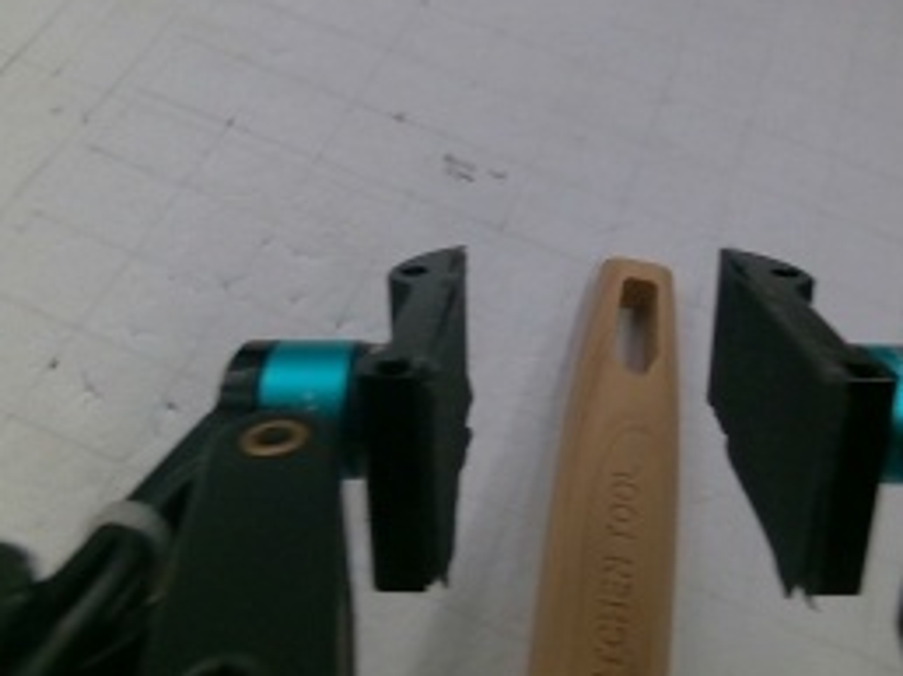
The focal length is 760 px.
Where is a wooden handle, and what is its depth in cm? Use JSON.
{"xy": [603, 618], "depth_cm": 12.0}
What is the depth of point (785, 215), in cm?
18.7
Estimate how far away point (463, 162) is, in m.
0.183
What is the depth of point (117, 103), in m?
0.179
